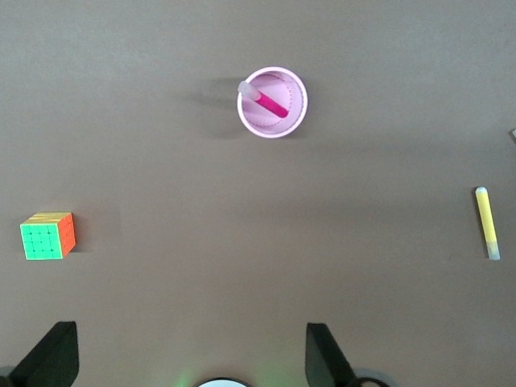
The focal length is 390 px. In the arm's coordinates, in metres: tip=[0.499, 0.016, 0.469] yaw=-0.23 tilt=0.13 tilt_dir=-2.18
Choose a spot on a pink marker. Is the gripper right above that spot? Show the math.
Pink marker: pixel (247, 90)
Spot straight below the gripper: (223, 178)
Offset right in the picture ≈ 0.036 m
Offset up in the picture ≈ 0.129 m
Picture right, in the arm's axes = (cos(yaw), sin(yaw)) = (cos(-0.23), sin(-0.23)) = (0.974, -0.228)
Picture up, in the arm's axes = (-sin(yaw), cos(yaw)) = (0.228, 0.974)
Move = offset right × picture right + offset up × picture up = 0.036 × (0.974, -0.228) + 0.129 × (0.228, 0.974) = (0.064, 0.117) m
Target = tip + move = (0.499, 0.016) + (0.064, 0.117) = (0.563, 0.133) m
Length of the move = √(0.064² + 0.117²) = 0.133 m
Lined up (within 0.02 m)? 0.133 ≥ 0.02, so no
